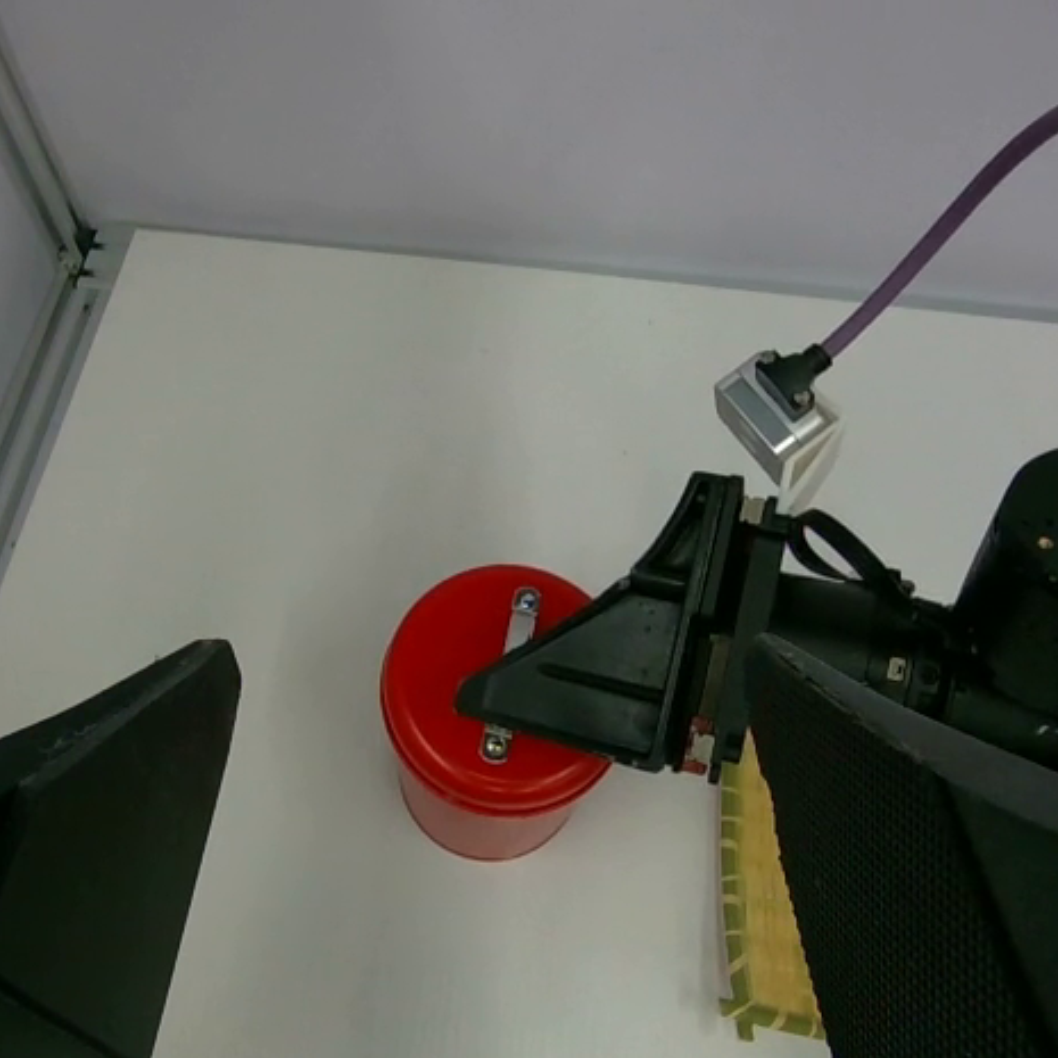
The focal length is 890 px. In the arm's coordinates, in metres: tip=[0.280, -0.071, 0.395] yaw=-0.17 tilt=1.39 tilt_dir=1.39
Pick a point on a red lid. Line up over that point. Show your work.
Red lid: at (453, 629)
Spot straight below the gripper: (449, 927)
Error right in the picture ≈ -0.002 m
Error up in the picture ≈ 0.103 m
Picture right, in the arm's axes = (cos(yaw), sin(yaw)) = (cos(-0.17), sin(-0.17)) = (0.986, -0.169)
Picture up, in the arm's axes = (-sin(yaw), cos(yaw)) = (0.169, 0.986)
Move = error right × picture right + error up × picture up = -0.002 × (0.986, -0.169) + 0.103 × (0.169, 0.986) = (0.015, 0.102) m
Goal = tip + move = (0.280, -0.071) + (0.015, 0.102) = (0.295, 0.031) m
Distance to move = √(0.015² + 0.102²) = 0.103 m
Lined up before moving (within 0.02 m)? 0.103 ≥ 0.02, so no
